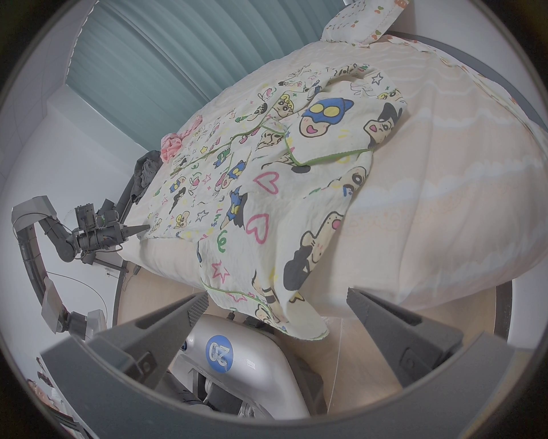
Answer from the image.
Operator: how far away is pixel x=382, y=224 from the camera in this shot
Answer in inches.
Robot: Estimated at 3.5 in.
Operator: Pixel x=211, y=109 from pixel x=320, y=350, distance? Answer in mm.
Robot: It comes to 1236 mm.
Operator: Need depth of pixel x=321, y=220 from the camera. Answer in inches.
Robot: Around 4.0 in.
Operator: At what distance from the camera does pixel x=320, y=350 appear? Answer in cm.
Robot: The camera is 39.1 cm from pixel x=320, y=350.
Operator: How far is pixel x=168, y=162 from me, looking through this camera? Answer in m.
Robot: Close to 0.587 m.
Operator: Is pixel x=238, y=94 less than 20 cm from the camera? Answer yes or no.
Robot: No
